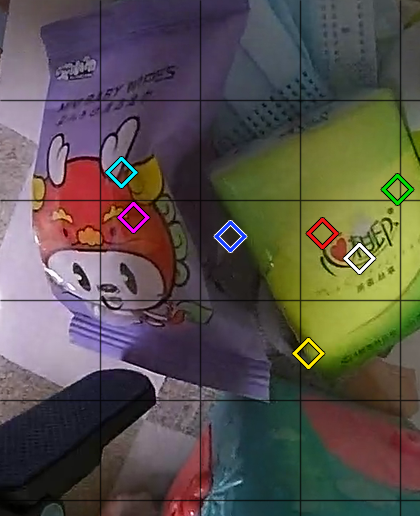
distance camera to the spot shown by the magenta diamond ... 92 millimetres
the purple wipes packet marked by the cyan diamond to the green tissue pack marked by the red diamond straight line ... 46 millimetres
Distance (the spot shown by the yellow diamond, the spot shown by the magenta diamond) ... 58 millimetres
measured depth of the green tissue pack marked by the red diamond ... 105 millimetres
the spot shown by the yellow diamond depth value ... 119 millimetres
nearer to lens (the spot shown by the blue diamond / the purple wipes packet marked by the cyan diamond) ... the purple wipes packet marked by the cyan diamond
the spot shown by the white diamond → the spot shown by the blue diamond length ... 39 millimetres
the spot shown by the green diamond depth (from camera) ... 103 millimetres
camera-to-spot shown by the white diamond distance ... 108 millimetres
